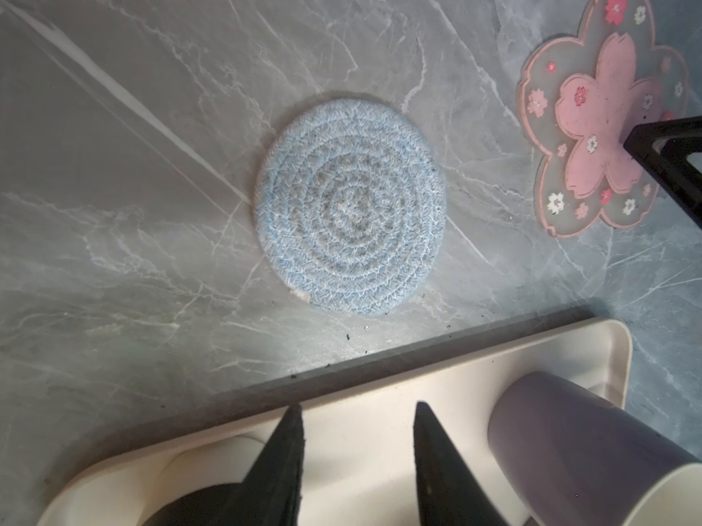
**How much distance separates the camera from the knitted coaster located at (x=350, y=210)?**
161 millimetres.

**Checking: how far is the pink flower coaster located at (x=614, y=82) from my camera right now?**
207 millimetres.

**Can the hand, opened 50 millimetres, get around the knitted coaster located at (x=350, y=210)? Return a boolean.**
False

